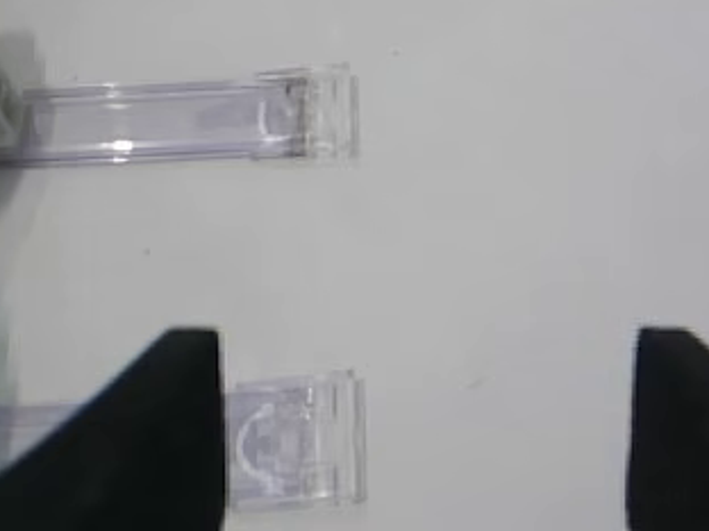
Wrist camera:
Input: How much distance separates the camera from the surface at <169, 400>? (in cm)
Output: The surface at <169, 400> sits about 10.1 centimeters away.
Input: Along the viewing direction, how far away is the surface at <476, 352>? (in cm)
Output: Somewhere near 33.3 centimeters.
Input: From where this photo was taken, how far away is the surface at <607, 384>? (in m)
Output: 0.327 meters.
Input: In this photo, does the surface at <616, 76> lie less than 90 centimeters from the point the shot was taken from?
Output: yes
